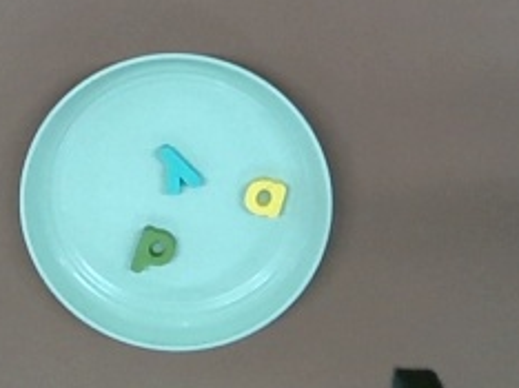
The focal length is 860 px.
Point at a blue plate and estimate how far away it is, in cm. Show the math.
Position in the image: (165, 236)
Edges: (21, 201), (331, 201)
Size in the image = 331 - 21 = 310 px
Physical size ≈ 19.8 cm
Depth = focal length * physical size / size in the image = 860 * 19.8 / 310 = 54.9 cm
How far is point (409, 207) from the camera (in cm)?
56.7
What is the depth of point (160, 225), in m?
0.568
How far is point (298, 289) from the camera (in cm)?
55.7
